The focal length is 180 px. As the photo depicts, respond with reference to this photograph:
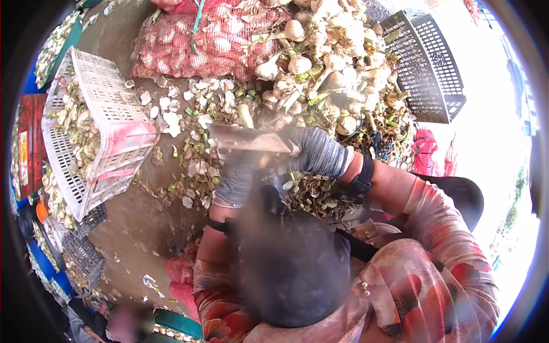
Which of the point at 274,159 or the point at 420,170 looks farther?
the point at 420,170

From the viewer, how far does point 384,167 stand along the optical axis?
26.3cm

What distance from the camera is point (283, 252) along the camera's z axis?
172 millimetres

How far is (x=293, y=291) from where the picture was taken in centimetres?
14.0

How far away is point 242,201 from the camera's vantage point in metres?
0.317

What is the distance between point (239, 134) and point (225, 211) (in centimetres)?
14.9

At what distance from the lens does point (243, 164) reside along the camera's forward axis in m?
0.304

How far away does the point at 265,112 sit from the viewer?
507mm

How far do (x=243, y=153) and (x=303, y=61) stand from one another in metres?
0.254

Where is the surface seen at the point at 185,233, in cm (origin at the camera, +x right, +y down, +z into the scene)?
(-35.4, 23.0, 60.0)

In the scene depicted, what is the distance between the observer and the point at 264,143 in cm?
25.2

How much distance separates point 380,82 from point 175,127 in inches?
24.26

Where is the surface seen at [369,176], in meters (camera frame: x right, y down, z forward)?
(0.157, 0.004, 0.267)

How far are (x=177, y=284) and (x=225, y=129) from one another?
1.840 ft

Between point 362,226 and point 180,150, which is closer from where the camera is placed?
point 362,226

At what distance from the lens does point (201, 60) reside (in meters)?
0.331

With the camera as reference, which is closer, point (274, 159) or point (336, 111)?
point (274, 159)

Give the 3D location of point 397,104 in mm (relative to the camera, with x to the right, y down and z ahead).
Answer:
(434, -250, 480)

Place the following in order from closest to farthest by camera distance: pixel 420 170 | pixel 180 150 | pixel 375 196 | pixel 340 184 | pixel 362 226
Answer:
pixel 375 196 → pixel 340 184 → pixel 362 226 → pixel 180 150 → pixel 420 170

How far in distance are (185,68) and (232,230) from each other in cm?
41.2

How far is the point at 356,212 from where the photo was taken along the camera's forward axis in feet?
2.186

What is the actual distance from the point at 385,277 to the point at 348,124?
1.431 ft

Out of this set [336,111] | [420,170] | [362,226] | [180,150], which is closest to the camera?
[362,226]
